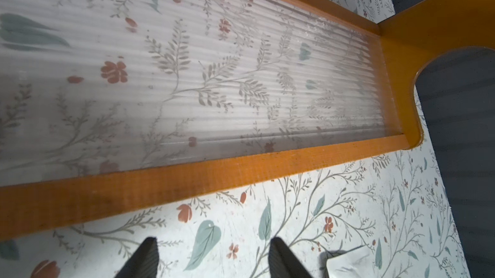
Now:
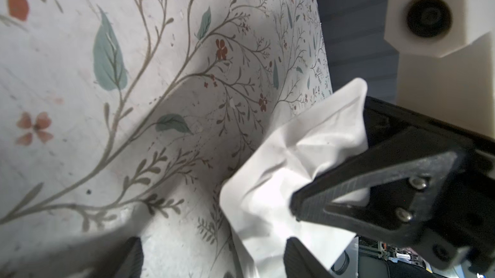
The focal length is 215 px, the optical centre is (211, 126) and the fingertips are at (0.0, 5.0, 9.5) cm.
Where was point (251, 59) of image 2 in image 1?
[353, 235]
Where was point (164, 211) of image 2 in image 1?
out of view
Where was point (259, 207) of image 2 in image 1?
out of view
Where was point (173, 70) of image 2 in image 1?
[294, 234]
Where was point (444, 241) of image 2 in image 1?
out of view
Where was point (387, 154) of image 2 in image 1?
out of view
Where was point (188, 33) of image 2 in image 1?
[307, 212]
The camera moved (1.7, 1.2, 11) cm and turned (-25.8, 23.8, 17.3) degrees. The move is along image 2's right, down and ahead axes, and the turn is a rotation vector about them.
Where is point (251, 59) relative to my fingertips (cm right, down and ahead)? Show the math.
In image 1: (353, 235)
Lens distortion: small, but non-square pixels can throw off triangulation
Estimated depth: about 20.0 cm
Right of the camera: about 3.7 cm
Down from the camera: about -5.8 cm
From the fingertips = (right, down, depth) - fingertips = (3.7, -5.8, 20.0) - (0.0, 5.0, 9.5) = (3.7, -10.8, 10.5) cm
Is that point where the fingertips would close? no
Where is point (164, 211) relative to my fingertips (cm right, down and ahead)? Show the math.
In image 1: out of view, so can't triangulate
Estimated depth: about 11.2 cm
Right of the camera: about -2.5 cm
Down from the camera: about 4.2 cm
From the fingertips = (right, down, depth) - fingertips = (-2.5, 4.2, 11.2) - (0.0, 5.0, 9.5) = (-2.5, -0.8, 1.7) cm
Is that point where the fingertips would close? no
